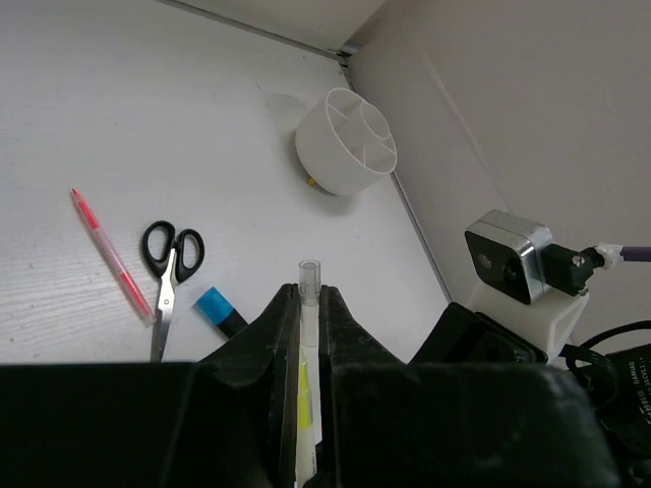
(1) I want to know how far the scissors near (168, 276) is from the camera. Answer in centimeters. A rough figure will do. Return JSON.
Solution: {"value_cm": 39}
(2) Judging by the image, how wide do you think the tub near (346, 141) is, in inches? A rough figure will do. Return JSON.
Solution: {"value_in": 6}
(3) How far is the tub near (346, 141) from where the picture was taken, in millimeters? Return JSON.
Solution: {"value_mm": 581}
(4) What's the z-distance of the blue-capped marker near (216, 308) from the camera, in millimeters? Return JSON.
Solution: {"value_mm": 405}
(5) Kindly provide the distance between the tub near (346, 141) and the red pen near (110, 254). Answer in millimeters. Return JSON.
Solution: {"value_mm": 353}
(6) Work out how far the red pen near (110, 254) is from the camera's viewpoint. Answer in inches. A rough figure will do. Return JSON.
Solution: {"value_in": 14}
